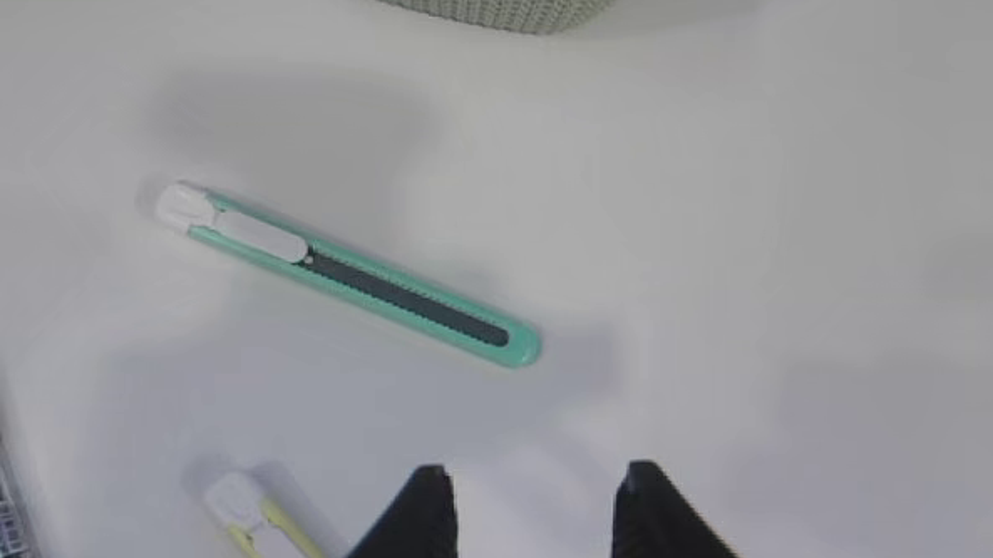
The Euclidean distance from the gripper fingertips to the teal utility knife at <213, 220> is eighteen centimetres.
